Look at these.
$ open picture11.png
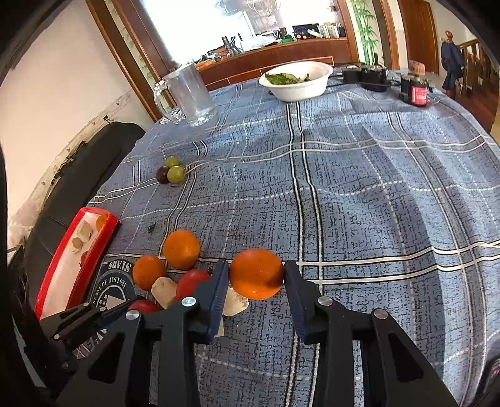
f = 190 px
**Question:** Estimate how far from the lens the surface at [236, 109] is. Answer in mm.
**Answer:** ~384 mm.

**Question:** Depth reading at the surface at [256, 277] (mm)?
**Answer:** ~109 mm.

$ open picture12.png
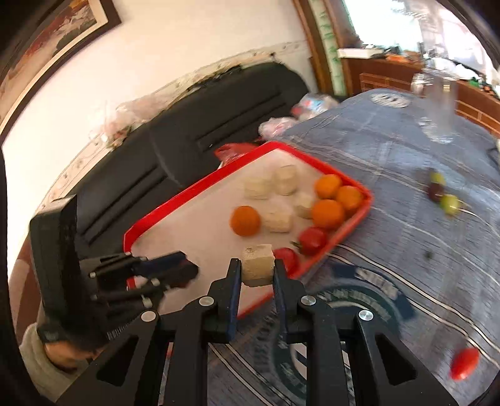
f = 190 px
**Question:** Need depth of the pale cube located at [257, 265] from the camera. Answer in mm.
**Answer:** ~116 mm.

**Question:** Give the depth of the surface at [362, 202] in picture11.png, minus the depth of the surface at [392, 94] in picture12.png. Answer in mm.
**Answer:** -241 mm.

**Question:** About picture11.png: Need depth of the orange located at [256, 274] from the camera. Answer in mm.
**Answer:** ~109 mm.

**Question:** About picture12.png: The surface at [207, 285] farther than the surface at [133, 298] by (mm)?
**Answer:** ~82 mm.

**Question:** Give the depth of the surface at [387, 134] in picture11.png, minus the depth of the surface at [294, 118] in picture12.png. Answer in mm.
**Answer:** -769 mm.

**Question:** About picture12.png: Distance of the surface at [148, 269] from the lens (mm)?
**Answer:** ~171 mm.

